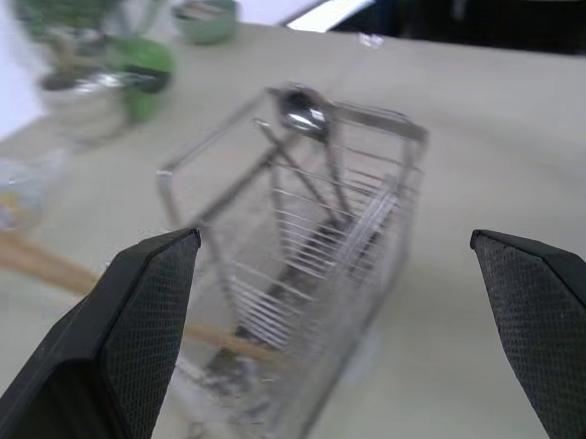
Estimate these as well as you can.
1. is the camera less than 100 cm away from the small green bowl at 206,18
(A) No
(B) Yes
(B)
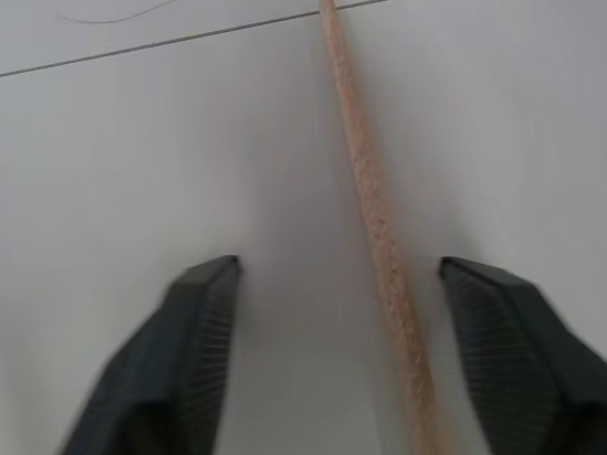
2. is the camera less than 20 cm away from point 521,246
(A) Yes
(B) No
(A)
